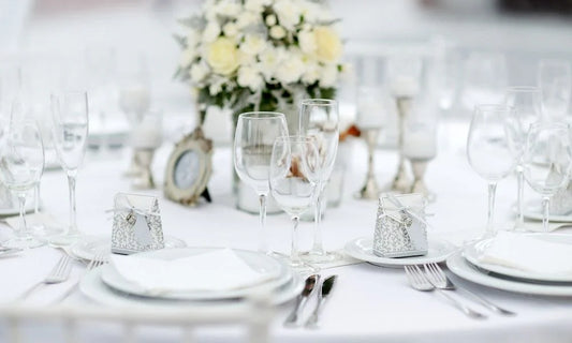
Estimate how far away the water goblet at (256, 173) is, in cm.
192.5
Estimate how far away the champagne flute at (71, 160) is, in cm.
206.3
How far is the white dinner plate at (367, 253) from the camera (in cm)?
193.8
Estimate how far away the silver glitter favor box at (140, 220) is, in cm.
194.5
